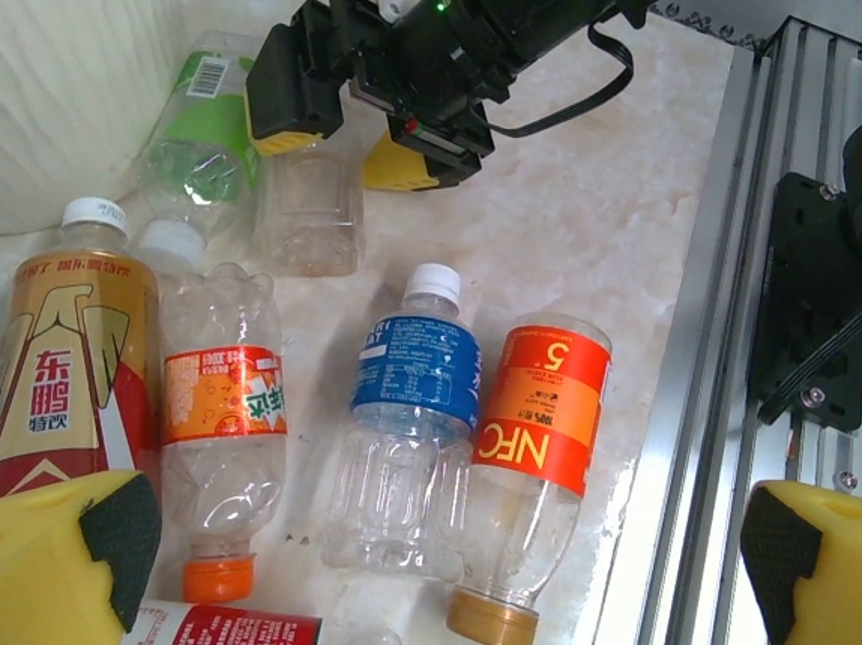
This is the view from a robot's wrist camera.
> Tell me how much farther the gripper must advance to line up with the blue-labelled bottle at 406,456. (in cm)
About 13.9 centimeters.
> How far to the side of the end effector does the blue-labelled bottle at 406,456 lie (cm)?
2.0 centimeters left.
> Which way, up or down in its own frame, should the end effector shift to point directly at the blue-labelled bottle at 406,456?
Down.
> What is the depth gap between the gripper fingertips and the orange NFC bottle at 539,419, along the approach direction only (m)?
About 0.155 meters.
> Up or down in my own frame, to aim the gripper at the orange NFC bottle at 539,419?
Down.
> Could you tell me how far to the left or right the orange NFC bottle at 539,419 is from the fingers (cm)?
4.3 centimeters right.
